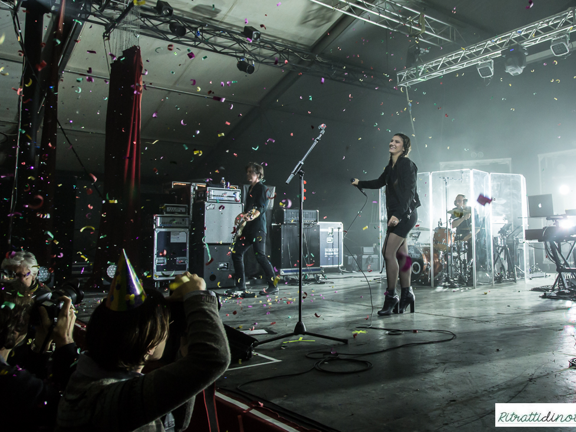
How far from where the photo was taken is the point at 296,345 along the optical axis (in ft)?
8.55

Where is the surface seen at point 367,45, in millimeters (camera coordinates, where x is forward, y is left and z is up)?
(9328, -1806, 3890)

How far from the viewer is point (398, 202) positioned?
12.3 ft

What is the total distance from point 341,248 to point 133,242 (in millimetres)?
4340

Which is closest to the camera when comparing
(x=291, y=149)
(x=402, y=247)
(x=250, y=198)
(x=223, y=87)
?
(x=402, y=247)

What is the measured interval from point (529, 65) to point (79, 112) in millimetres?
11100

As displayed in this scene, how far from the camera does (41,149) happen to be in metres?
5.78

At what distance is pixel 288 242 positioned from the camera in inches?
297

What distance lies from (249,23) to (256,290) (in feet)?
17.5

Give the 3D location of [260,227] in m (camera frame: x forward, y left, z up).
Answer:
(5.50, 0.36, -0.15)

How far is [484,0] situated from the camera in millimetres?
8257

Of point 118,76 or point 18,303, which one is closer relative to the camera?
point 18,303

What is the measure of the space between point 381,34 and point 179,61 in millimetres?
4450

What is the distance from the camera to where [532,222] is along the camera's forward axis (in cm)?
1112

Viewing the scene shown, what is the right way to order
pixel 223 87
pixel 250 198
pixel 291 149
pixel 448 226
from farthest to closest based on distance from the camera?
pixel 291 149
pixel 223 87
pixel 448 226
pixel 250 198

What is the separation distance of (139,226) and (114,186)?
0.67 metres

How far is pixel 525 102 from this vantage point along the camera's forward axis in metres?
10.6

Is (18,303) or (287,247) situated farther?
(287,247)

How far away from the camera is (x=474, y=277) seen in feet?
22.1

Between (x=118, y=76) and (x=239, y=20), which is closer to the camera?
(x=118, y=76)

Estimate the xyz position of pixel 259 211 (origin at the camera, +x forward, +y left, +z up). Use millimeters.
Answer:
(5344, 375, 53)

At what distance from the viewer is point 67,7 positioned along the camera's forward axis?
20.5 ft

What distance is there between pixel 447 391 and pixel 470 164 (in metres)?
11.3
